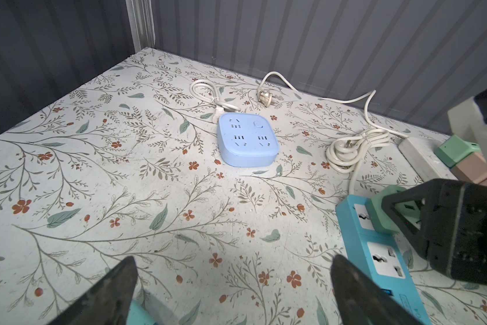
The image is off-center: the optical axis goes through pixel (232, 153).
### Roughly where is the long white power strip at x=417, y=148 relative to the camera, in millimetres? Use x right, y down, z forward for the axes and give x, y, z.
[363, -12, 385]

